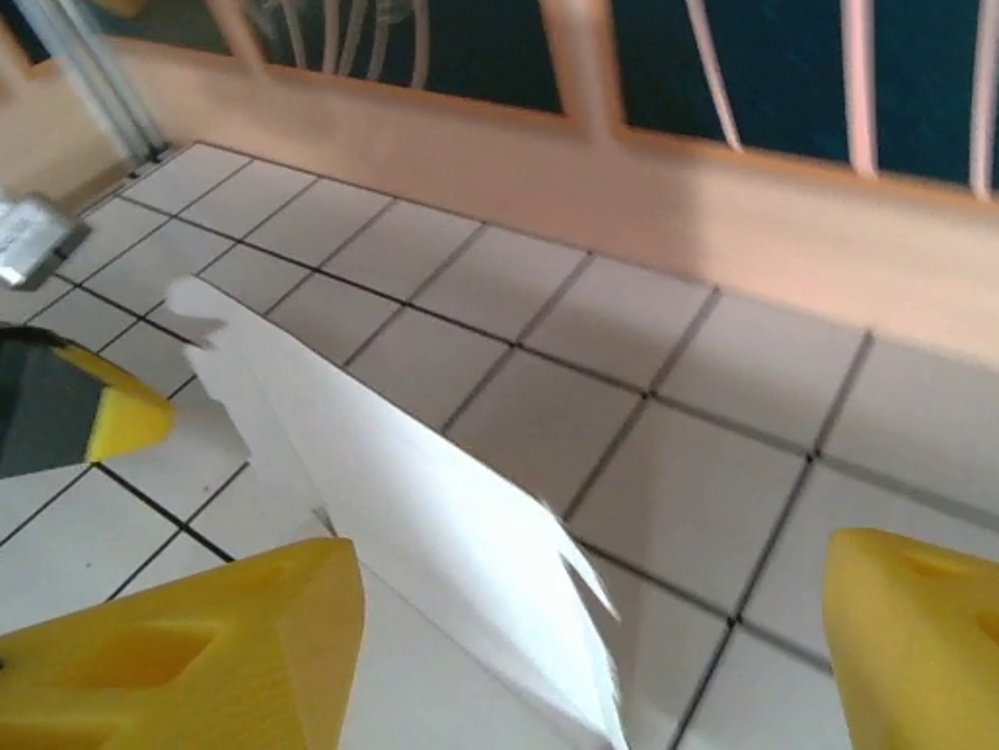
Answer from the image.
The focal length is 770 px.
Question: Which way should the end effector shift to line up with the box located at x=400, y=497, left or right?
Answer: Left

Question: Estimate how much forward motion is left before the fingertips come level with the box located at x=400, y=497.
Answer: 6.7 inches

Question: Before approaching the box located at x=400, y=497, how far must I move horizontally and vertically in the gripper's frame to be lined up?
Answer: 2.8 inches left and 5.4 inches down

